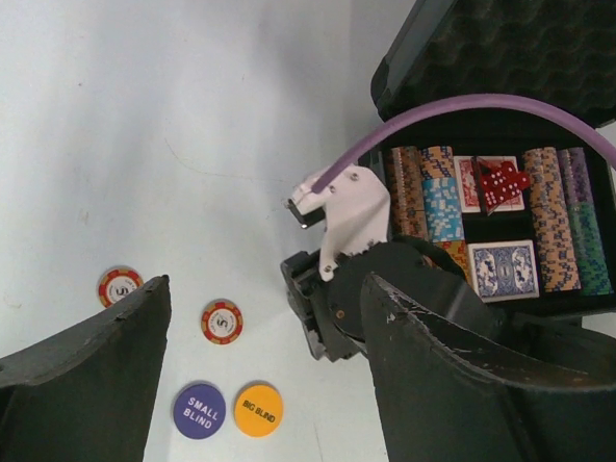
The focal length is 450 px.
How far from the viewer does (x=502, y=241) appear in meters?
0.534

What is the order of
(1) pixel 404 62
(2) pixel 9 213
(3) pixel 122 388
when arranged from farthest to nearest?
(1) pixel 404 62
(2) pixel 9 213
(3) pixel 122 388

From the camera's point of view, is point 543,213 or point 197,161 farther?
point 543,213

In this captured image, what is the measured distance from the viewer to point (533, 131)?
0.540 metres

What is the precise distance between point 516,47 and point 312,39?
0.683ft

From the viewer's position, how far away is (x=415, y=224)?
46.5 centimetres

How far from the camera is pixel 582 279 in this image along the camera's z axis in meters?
0.544

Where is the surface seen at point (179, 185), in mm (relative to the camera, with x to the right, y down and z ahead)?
(-126, -44, 427)

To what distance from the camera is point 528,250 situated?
21.14 inches

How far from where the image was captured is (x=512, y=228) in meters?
0.545

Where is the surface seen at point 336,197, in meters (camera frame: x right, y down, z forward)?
(0.018, -0.022, 0.296)

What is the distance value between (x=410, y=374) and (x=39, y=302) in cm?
37.1

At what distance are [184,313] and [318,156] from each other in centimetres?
21.6

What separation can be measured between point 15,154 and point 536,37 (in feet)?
1.590

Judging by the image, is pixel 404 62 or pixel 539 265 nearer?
pixel 404 62

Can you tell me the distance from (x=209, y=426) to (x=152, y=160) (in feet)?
0.834

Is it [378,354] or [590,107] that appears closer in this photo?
[378,354]

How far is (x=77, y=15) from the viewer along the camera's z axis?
0.415 m

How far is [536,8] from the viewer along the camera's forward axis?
0.391m

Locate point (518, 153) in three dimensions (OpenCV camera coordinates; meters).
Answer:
(0.249, -0.093, 0.554)

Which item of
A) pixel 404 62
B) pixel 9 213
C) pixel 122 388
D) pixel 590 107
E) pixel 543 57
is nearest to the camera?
pixel 122 388

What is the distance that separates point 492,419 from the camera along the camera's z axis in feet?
0.207

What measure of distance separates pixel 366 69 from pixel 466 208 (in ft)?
0.644
